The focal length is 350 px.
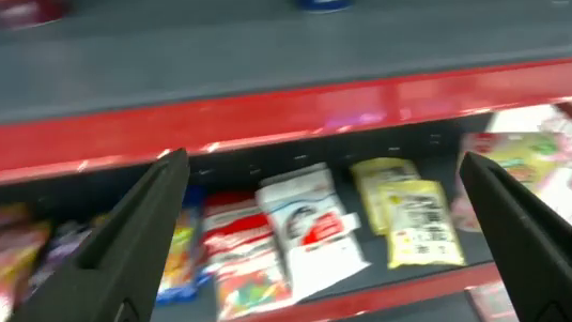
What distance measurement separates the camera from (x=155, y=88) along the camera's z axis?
29.3cm

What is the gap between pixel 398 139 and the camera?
764 millimetres

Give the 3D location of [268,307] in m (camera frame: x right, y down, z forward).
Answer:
(-0.027, 0.243, 0.568)

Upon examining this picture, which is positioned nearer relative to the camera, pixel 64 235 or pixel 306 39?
pixel 306 39

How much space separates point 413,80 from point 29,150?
0.305 meters

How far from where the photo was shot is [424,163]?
78.8cm

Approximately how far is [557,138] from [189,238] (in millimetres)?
662

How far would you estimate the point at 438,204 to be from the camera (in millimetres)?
680

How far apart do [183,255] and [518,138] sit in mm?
610

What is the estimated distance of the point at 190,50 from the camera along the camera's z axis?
0.347 metres

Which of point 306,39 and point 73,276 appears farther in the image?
point 306,39

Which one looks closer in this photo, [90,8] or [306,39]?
[306,39]

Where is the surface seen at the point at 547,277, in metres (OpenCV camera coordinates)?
(0.060, 0.027, 0.076)

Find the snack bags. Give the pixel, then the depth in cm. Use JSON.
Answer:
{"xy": [302, 231], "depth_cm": 62.5}

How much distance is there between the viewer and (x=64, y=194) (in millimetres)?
703

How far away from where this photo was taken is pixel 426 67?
0.965 feet

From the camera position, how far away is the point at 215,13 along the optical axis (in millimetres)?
418

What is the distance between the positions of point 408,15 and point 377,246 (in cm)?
41.6
